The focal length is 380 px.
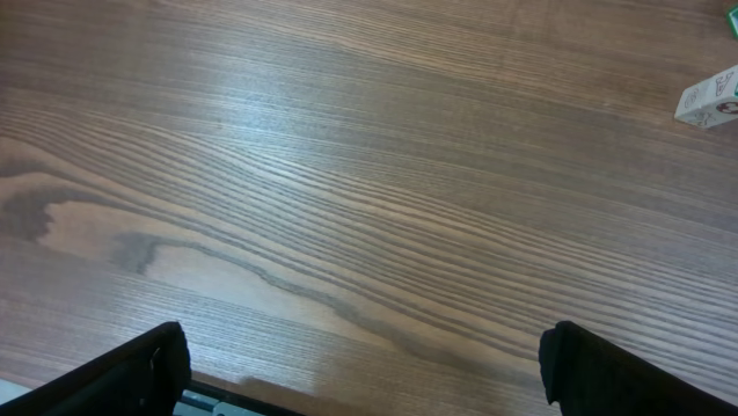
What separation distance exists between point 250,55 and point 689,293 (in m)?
0.478

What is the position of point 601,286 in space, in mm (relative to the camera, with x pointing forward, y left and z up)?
(344, -216, -73)

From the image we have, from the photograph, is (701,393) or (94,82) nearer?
(701,393)

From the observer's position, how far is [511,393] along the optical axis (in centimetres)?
34.5

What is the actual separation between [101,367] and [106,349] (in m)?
0.399

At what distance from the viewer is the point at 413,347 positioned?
35.5cm

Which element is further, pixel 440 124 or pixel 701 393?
pixel 440 124

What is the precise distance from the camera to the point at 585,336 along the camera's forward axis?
83mm

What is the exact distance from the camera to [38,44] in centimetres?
40.5

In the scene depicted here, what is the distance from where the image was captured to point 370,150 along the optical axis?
1.213 ft

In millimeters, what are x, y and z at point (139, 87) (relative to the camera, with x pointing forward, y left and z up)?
(393, 241, 127)

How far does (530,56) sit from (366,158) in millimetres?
186

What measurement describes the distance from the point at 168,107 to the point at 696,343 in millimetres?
555

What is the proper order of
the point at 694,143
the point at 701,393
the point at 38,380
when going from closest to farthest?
1. the point at 701,393
2. the point at 694,143
3. the point at 38,380

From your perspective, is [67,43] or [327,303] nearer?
[327,303]

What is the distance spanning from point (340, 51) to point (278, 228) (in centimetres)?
18.8

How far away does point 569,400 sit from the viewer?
0.089m

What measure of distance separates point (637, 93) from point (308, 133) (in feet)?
1.039

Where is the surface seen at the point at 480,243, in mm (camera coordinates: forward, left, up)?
(356, -105, -34)

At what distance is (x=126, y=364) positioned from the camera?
0.073 meters

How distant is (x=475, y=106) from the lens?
14.31 inches

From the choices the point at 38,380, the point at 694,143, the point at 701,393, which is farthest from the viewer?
the point at 38,380

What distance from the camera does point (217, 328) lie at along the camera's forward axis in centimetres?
37.2
